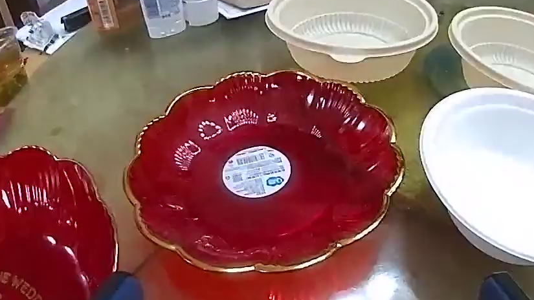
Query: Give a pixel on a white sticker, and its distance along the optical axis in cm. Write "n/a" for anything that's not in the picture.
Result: x=266, y=171, 26cm
